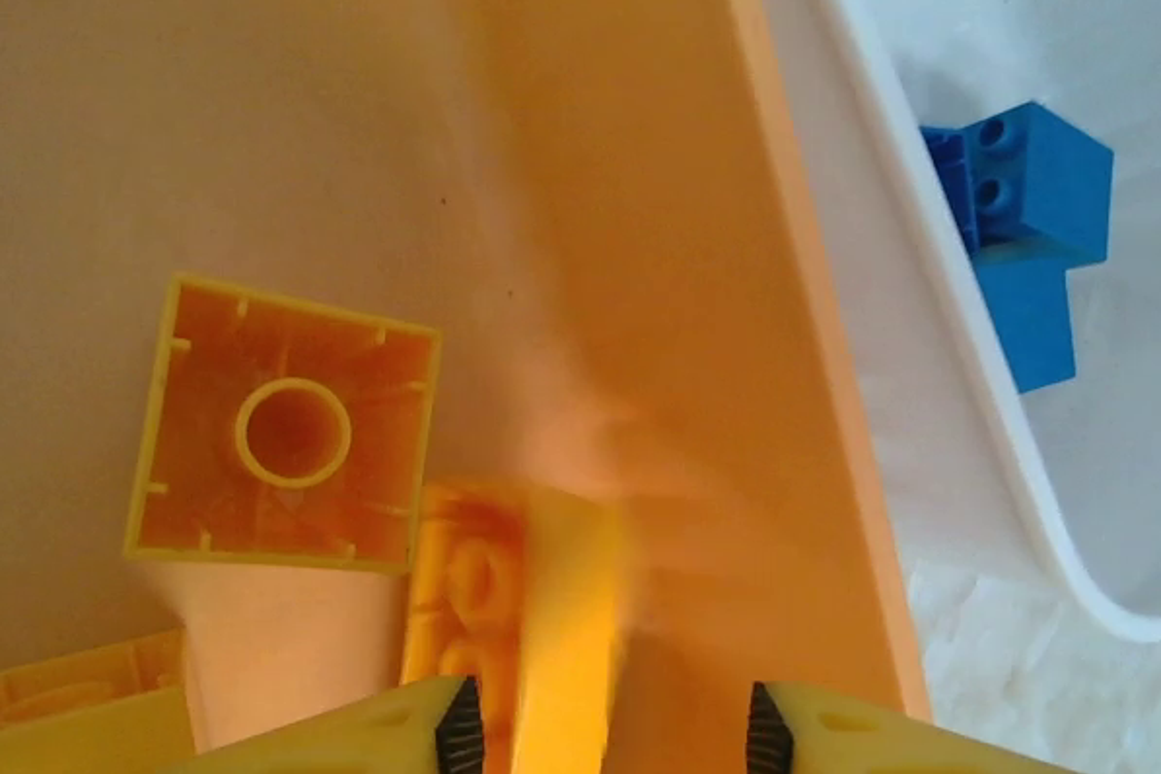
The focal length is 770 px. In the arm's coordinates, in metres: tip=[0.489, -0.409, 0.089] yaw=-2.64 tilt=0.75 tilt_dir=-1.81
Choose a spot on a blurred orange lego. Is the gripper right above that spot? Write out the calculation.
Blurred orange lego: at (555, 687)
Spot straight below the gripper: (530, 676)
Offset right in the picture ≈ 0.004 m
Offset up in the picture ≈ -0.002 m
Picture right, in the arm's axes = (cos(yaw), sin(yaw)) = (cos(-2.64), sin(-2.64)) = (-0.877, -0.481)
Picture up, in the arm's axes = (-sin(yaw), cos(yaw)) = (0.481, -0.877)
Move = offset right × picture right + offset up × picture up = 0.004 × (-0.877, -0.481) + (-0.002) × (0.481, -0.877) = (-0.004, 0.000) m
Goal = tip + move = (0.489, -0.409) + (-0.004, 0.000) = (0.485, -0.409) m
Length of the move = √((-0.004)² + 0.000²) = 0.004 m
Lined up (within 0.02 m)? 0.004 < 0.02, so yes
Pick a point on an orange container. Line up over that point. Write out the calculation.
Orange container: at (817, 395)
Spot straight below the gripper: (530, 676)
Offset right in the picture ≈ 0.032 m
Offset up in the picture ≈ 0.041 m
Picture right, in the arm's axes = (cos(yaw), sin(yaw)) = (cos(-2.64), sin(-2.64)) = (-0.877, -0.481)
Picture up, in the arm's axes = (-sin(yaw), cos(yaw)) = (0.481, -0.877)
Move = offset right × picture right + offset up × picture up = 0.032 × (-0.877, -0.481) + 0.041 × (0.481, -0.877) = (-0.008, -0.051) m
Goal = tip + move = (0.489, -0.409) + (-0.008, -0.051) = (0.481, -0.460) m
Length of the move = √((-0.008)² + (-0.051)²) = 0.052 m
Lined up before moving (within 0.02 m)? 0.052 ≥ 0.02, so no
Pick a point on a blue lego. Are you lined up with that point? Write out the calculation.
Blue lego: at (1021, 199)
Spot straight below the gripper: (530, 676)
Offset right in the picture ≈ 0.130 m
Offset up in the picture ≈ 0.099 m
Picture right, in the arm's axes = (cos(yaw), sin(yaw)) = (cos(-2.64), sin(-2.64)) = (-0.877, -0.481)
Picture up, in the arm's axes = (-sin(yaw), cos(yaw)) = (0.481, -0.877)
Move = offset right × picture right + offset up × picture up = 0.130 × (-0.877, -0.481) + 0.099 × (0.481, -0.877) = (-0.066, -0.149) m
Goal = tip + move = (0.489, -0.409) + (-0.066, -0.149) = (0.423, -0.558) m
Length of the move = √((-0.066)² + (-0.149)²) = 0.163 m
Lined up (within 0.02 m)? 0.163 ≥ 0.02, so no
